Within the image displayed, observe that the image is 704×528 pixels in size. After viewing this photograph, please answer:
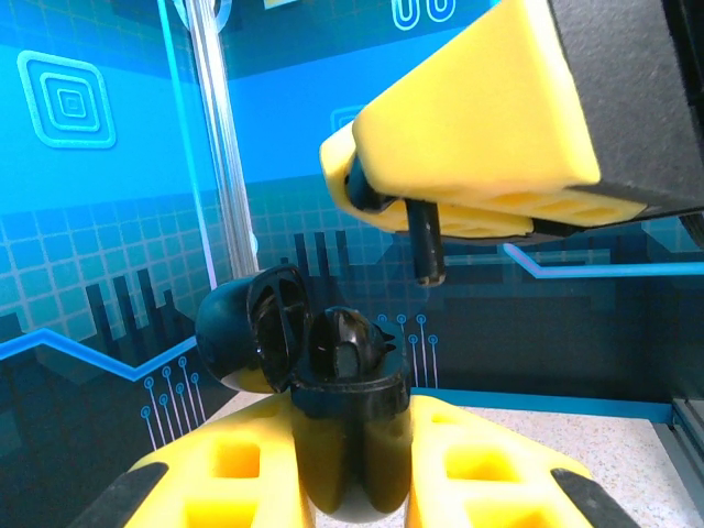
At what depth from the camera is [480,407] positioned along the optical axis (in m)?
0.712

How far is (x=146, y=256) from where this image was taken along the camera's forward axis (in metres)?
0.661

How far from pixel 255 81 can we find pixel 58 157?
0.361 metres

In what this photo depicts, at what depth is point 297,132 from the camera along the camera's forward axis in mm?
767

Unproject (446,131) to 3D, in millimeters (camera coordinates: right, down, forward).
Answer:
(16, -22, 72)

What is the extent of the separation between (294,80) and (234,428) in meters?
0.762

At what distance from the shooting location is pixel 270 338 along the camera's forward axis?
80 mm

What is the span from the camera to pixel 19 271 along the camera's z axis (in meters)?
0.493

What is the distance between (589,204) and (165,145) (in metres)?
0.740

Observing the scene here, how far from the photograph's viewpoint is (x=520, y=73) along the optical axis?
0.068 metres

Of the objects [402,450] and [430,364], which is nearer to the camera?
[402,450]

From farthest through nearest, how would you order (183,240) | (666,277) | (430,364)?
(430,364)
(183,240)
(666,277)

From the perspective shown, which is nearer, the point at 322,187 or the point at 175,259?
the point at 175,259

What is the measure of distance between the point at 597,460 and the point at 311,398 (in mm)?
625

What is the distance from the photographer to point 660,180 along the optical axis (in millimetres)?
75

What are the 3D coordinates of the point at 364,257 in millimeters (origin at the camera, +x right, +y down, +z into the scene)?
(23, -10, 783)

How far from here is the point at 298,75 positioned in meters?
0.741

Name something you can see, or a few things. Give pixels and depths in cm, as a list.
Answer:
- tiny black stemmed earbud (428, 245): 8.1 cm
